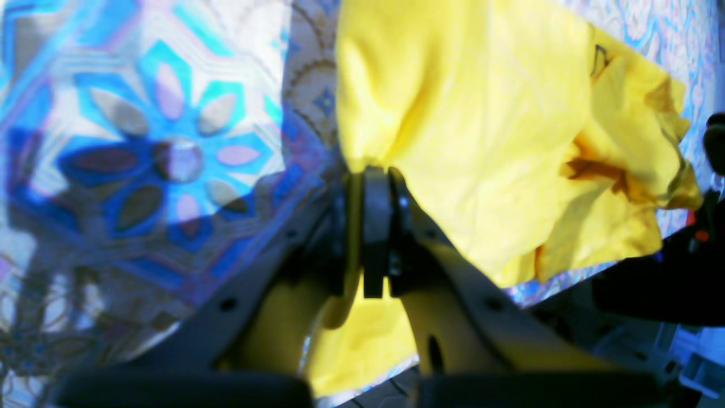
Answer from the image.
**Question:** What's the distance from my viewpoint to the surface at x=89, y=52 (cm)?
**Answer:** 9.6

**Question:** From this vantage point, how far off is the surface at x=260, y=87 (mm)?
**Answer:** 125

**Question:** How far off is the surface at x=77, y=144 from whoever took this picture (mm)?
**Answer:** 100

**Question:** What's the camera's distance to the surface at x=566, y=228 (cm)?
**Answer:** 26.4

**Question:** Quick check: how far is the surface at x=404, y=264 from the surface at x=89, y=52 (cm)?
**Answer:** 12.1

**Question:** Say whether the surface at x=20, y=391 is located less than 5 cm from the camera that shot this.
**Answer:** no

